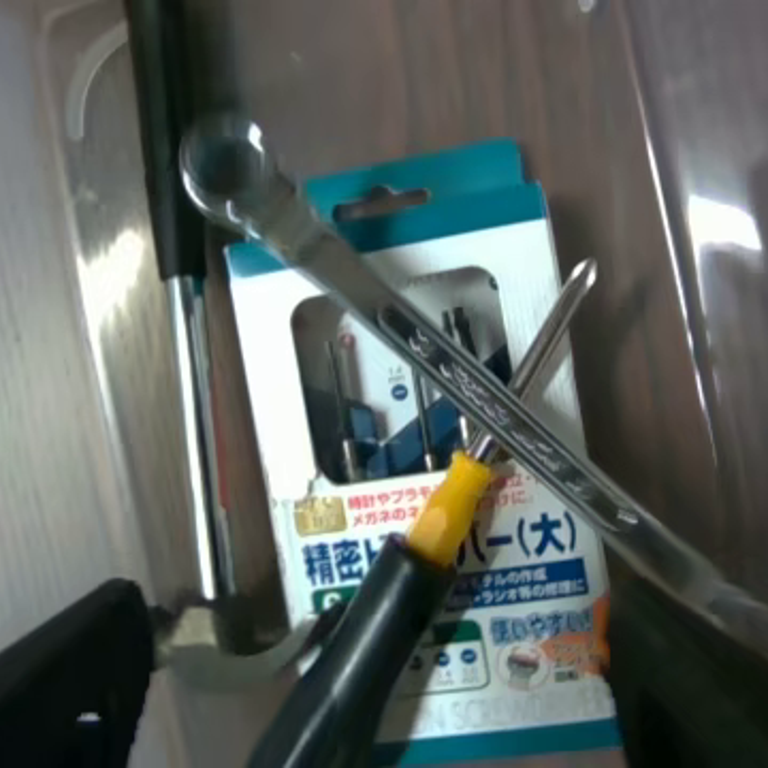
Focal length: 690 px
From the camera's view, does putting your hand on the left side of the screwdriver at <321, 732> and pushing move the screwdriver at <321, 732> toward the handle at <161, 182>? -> no
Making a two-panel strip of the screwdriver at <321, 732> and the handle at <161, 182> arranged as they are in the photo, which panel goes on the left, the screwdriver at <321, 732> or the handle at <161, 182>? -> the handle
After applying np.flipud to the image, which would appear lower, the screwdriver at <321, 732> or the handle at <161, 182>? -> the handle
